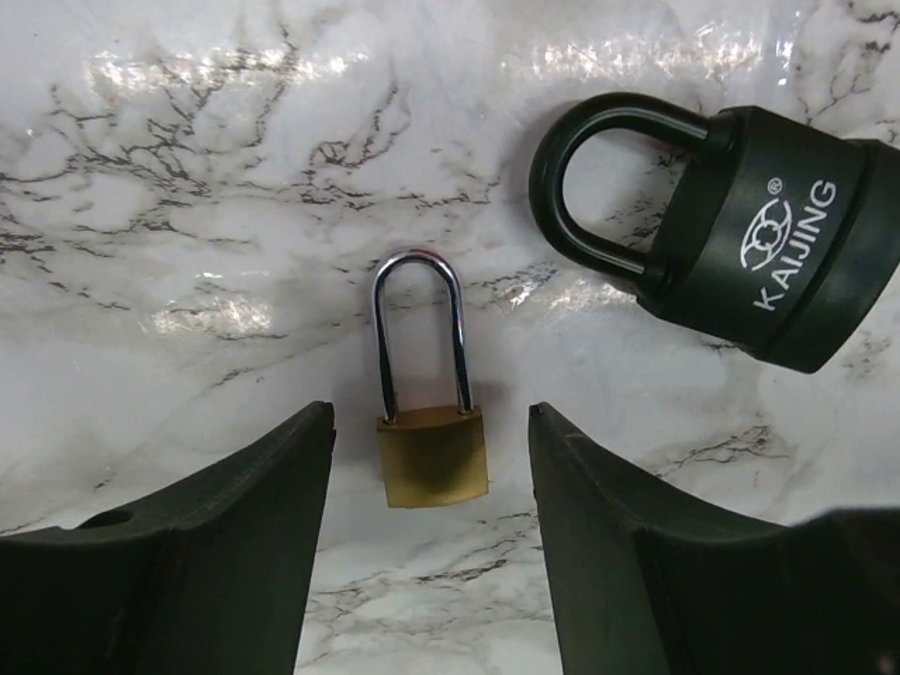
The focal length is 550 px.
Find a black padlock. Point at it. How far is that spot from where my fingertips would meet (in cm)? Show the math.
Where the fingertips would meet: at (430, 413), depth: about 14.9 cm
Black padlock: at (774, 253), depth: about 12.7 cm
Ahead = object depth - fingertip depth = 12.7 - 14.9 = -2.2 cm
Right of the fingertips: about 8.1 cm
Down from the fingertips: about -4.0 cm
Distance = sqrt(ahead^2 + right^2 + down^2) = sqrt((-2.2)^2 + 8.1^2 + (-4.0)^2) = 9.3 cm
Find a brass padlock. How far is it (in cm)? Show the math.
Position in the image: (432, 446)
Opposite edges: (407, 250), (439, 505)
Size in the image = sqrt((439 - 407)^2 + (505 - 250)^2) = 257 px
Physical size: about 7.3 cm
Distance from the camera = focal length * physical size / size in the image = 550 * 7.3 / 257 = 15.6 cm
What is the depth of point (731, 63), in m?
0.136
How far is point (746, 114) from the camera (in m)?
0.122
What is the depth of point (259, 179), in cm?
13.4
